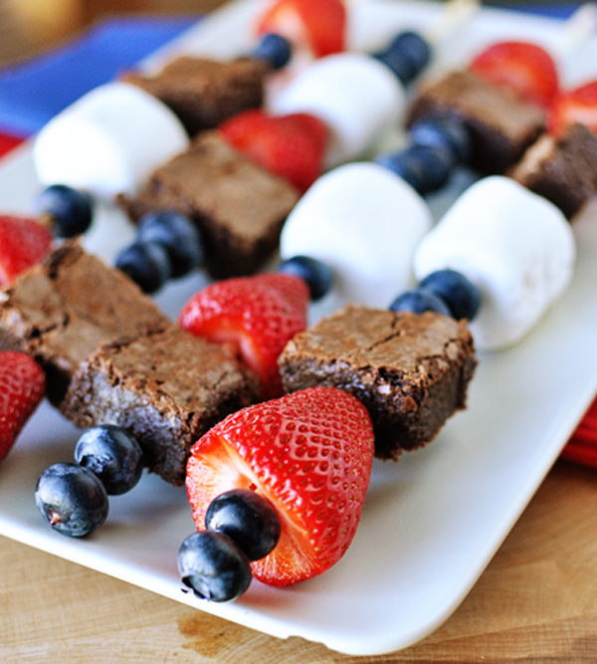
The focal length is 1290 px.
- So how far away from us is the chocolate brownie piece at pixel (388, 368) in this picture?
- Close to 23.3 centimeters.
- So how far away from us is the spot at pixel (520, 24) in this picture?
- Close to 39.9 centimeters.
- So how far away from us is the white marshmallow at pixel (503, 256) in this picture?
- Close to 26.8 centimeters.
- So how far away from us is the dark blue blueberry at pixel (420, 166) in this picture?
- Close to 31.3 centimeters.
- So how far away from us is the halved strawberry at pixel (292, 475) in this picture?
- Close to 20.9 centimeters.
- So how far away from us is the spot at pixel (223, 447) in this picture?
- Close to 21.3 centimeters.
